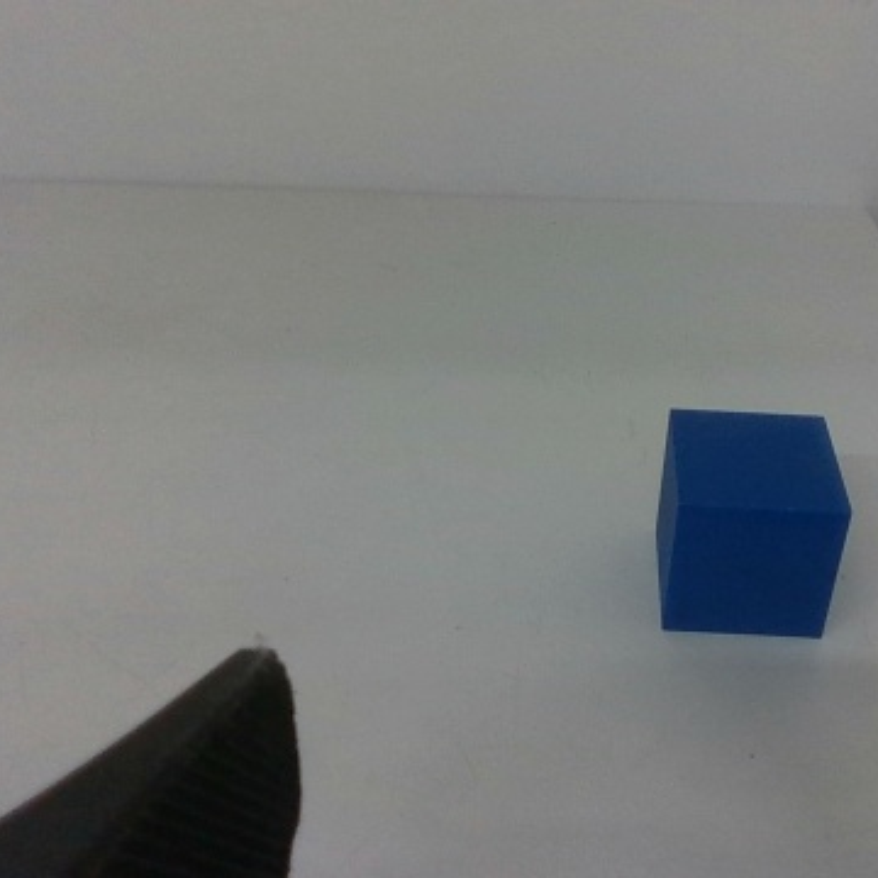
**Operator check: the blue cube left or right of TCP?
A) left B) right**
B

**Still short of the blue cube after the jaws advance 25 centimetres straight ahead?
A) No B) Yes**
A

